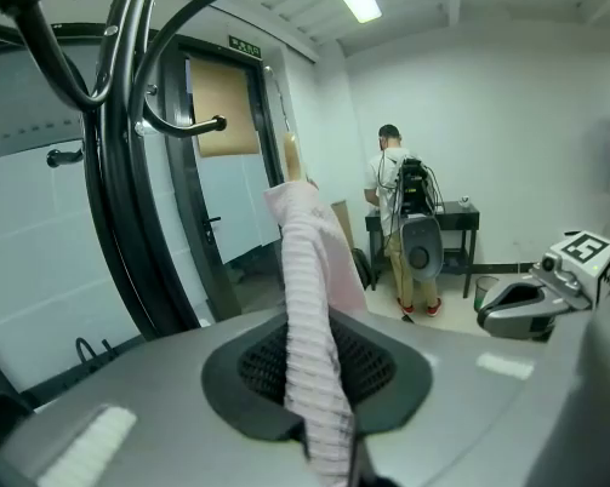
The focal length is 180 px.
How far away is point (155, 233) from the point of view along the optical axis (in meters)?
0.128

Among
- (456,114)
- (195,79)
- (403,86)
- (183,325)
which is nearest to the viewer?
(183,325)

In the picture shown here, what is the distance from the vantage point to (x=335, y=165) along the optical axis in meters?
1.911

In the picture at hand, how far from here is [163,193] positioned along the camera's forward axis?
98.2 centimetres

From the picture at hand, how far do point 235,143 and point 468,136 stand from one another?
2208 mm

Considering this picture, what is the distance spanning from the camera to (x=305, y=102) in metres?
1.479

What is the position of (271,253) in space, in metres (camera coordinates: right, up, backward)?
(-0.320, -0.100, -1.727)

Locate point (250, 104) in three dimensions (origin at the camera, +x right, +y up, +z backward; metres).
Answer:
(-0.518, 1.249, -1.357)

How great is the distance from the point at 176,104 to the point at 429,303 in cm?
246.5

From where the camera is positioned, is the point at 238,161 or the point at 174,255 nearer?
the point at 174,255

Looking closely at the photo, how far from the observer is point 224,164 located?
1266 millimetres

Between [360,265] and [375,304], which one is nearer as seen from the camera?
[375,304]

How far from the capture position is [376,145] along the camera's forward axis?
174.4cm

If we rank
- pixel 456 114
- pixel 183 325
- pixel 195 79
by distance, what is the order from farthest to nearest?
1. pixel 456 114
2. pixel 195 79
3. pixel 183 325

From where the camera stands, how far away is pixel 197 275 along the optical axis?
121.3 centimetres

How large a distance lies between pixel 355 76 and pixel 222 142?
66.14 inches

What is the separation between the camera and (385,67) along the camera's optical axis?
1.331 m

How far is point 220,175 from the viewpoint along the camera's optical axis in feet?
4.090

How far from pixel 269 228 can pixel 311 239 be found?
1.624 meters

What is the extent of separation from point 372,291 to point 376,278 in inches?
7.18

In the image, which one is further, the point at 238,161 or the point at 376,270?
the point at 376,270

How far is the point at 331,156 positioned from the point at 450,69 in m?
1.621

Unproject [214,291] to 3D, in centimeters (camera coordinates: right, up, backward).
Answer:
(-65.8, -35.9, -126.9)
